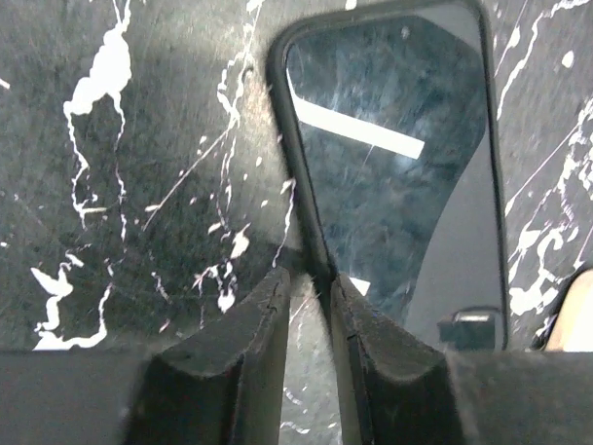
Input: Guess how far the spot at pixel [168, 227] is from the lens.
Options: 0.081 metres | 0.045 metres | 0.146 metres
Output: 0.146 metres
Input: Guess how far the phone at pixel [396, 187] is from the lens.
Options: 0.306 metres | 0.588 metres | 0.159 metres
Output: 0.159 metres
Input: Guess how far the black case at pixel [498, 187] is from the lens.
Options: 0.164 metres | 0.080 metres | 0.335 metres
Output: 0.164 metres
Input: Guess how far the spot at pixel [111, 105] is from the lens.
Options: 0.133 metres | 1.164 metres | 0.273 metres | 0.564 metres
Output: 0.133 metres
Input: Guess how far the spot at pixel [183, 41] is from the lens.
Options: 0.061 metres | 0.287 metres | 0.028 metres | 0.132 metres
Output: 0.132 metres
